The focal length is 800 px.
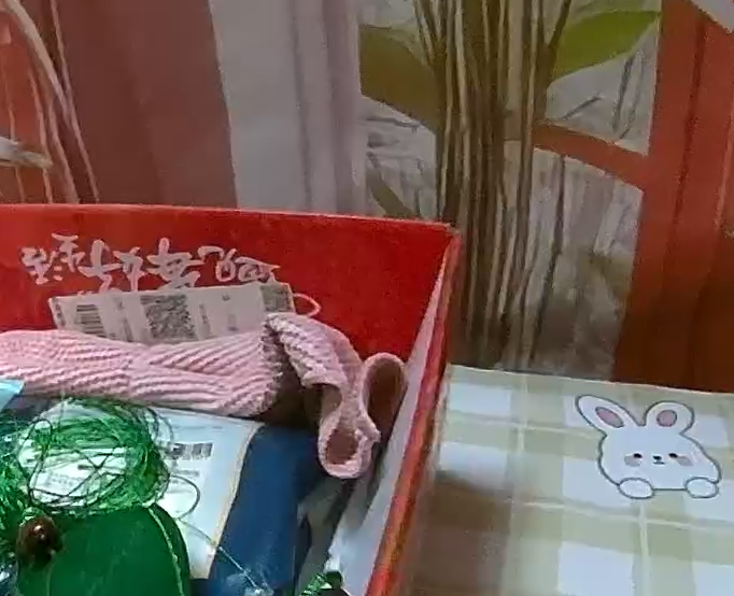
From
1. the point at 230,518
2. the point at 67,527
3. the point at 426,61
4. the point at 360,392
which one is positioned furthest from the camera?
the point at 426,61

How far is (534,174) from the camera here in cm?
51.3

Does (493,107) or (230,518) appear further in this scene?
(493,107)

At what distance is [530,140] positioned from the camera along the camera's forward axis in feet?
1.647

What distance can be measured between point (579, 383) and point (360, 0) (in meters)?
0.261

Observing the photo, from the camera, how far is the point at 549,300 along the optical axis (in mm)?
549

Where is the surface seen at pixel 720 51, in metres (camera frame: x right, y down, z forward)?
(0.212, -0.145, 0.419)

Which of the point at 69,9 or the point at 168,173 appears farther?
the point at 168,173

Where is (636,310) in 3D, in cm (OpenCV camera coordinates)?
(18.4, 0.3, 52.2)

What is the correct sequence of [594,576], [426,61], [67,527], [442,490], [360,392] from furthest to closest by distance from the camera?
1. [426,61]
2. [442,490]
3. [594,576]
4. [360,392]
5. [67,527]

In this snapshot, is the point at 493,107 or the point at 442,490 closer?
the point at 442,490

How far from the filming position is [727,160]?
44.3 centimetres

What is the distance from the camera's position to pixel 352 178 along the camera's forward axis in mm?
546

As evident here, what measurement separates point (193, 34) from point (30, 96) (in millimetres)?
134

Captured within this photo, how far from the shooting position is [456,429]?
0.424 m

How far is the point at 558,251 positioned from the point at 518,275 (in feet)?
0.122

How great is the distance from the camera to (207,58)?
0.506 metres

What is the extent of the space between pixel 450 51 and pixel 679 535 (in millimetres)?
302

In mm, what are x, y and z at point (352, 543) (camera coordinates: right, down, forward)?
(-3, 77, 246)

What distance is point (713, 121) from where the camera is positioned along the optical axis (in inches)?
17.26

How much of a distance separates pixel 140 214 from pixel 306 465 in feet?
0.487

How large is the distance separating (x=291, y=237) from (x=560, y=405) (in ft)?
0.644

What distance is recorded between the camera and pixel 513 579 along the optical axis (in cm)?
32.8
